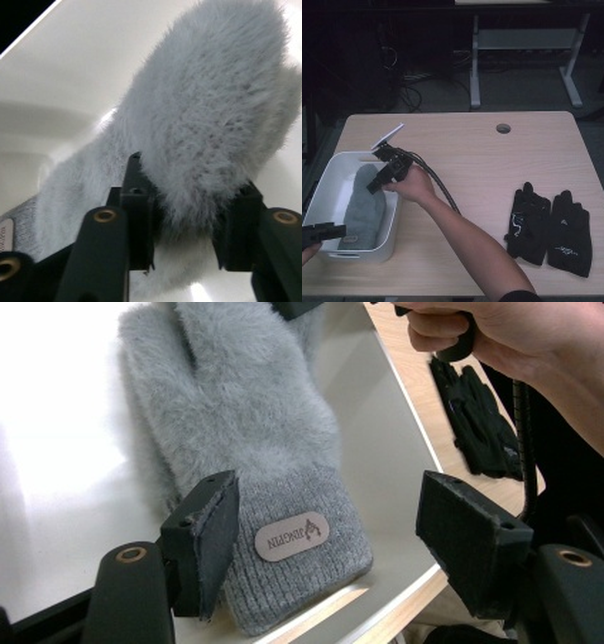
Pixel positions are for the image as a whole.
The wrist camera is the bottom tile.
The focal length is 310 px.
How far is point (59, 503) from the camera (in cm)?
15.1
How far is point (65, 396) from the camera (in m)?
0.17
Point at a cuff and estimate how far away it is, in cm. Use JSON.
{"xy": [299, 538], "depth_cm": 15.2}
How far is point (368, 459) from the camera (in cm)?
20.9
